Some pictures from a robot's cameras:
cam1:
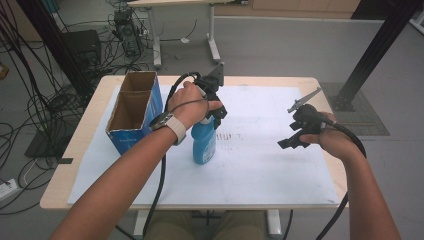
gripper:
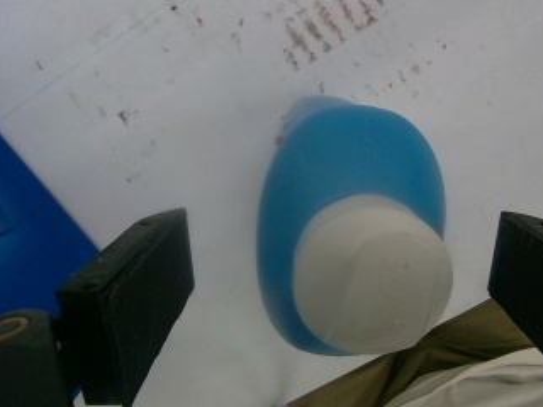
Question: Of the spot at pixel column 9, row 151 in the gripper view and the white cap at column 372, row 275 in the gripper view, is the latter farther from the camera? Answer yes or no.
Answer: No

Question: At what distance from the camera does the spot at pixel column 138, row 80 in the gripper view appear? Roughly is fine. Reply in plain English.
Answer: It's about 0.24 metres away.

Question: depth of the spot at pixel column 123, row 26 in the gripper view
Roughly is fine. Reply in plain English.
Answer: About 0.23 metres from the camera.

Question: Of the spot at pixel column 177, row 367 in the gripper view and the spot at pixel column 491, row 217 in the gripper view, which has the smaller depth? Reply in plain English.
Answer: the spot at pixel column 491, row 217 in the gripper view

